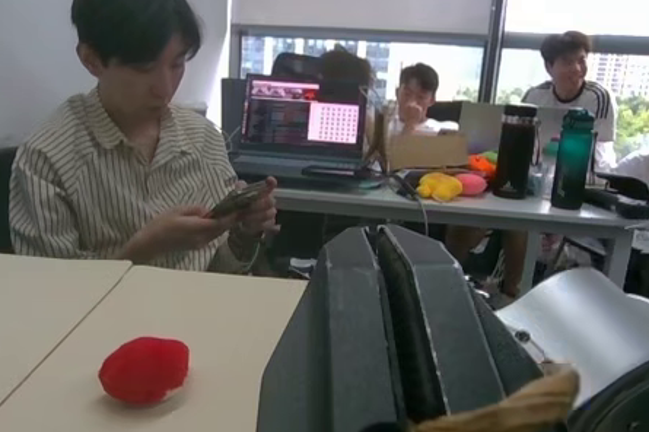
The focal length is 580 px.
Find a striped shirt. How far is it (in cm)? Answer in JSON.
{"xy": [85, 191], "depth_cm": 97.2}
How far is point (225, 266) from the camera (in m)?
1.005
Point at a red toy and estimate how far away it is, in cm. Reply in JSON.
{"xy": [146, 368], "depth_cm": 46.4}
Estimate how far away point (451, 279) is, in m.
0.075
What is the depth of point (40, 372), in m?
0.505
